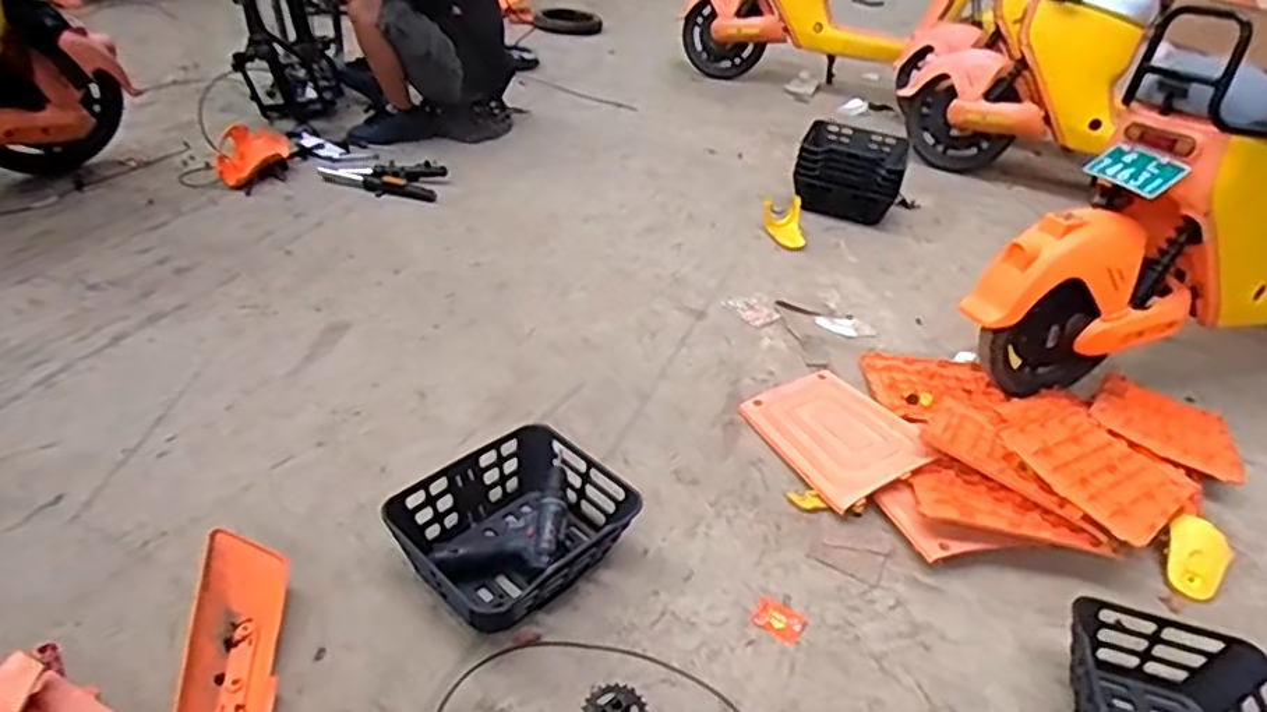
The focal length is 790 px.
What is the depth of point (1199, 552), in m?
1.327
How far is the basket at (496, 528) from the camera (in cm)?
120.3
